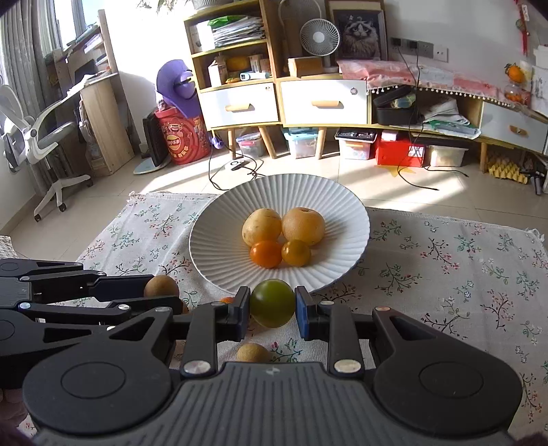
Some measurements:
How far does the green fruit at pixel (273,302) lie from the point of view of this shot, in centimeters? 12.8 centimeters from the camera.
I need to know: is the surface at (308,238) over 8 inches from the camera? Yep
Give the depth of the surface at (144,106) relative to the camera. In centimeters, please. 145.2 centimeters from the camera.
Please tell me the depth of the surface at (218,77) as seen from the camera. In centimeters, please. The surface at (218,77) sits about 98.7 centimeters away.
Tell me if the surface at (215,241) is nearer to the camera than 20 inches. Yep
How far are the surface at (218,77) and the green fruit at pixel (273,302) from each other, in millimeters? Somewhere around 1162 millimeters.
